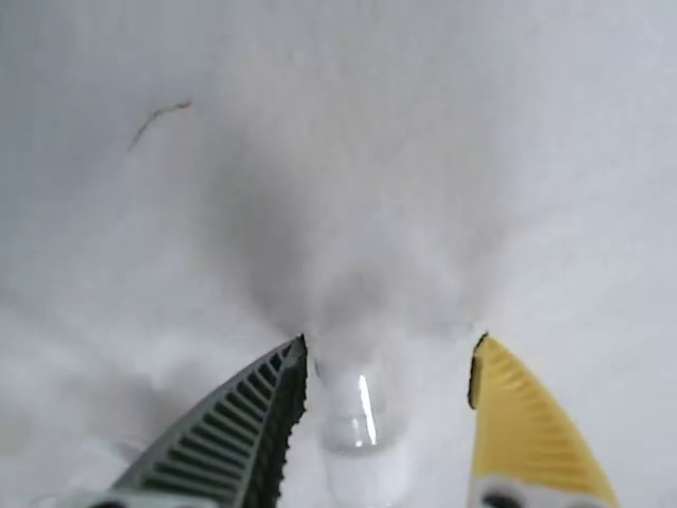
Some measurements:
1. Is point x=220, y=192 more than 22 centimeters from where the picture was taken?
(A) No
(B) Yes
A
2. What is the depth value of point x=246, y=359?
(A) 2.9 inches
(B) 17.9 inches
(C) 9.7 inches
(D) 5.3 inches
D
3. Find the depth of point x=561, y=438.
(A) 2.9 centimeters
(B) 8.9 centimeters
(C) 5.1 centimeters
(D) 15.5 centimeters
B
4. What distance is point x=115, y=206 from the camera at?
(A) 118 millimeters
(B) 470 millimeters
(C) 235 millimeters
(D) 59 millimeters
A
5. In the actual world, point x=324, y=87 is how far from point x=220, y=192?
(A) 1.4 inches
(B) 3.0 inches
A
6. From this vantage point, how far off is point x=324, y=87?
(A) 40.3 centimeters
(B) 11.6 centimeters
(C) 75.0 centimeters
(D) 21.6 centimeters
B
